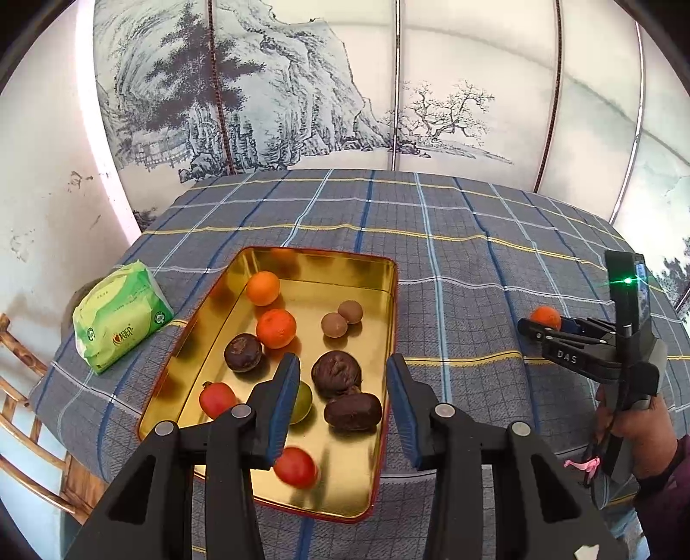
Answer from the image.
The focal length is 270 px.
Q: Please tell me the depth of the spot at pixel (283,278) as seen from the camera. (Unit: centimeters)
A: around 31.7 cm
Q: Please compare the spot at pixel (426,498) and the spot at pixel (274,404) and say which is nearer to the camera.
A: the spot at pixel (274,404)
Q: What is the direct line distance between the spot at pixel (368,110) and the spot at pixel (415,454) in centimeters?
A: around 77.1 cm
Q: What's the distance between the spot at pixel (283,278) and the spot at pixel (274,404) in centimeters?
A: around 24.8 cm
Q: Work out which of the spot at pixel (480,282) and the spot at pixel (368,110) is closer to the camera.
A: the spot at pixel (480,282)
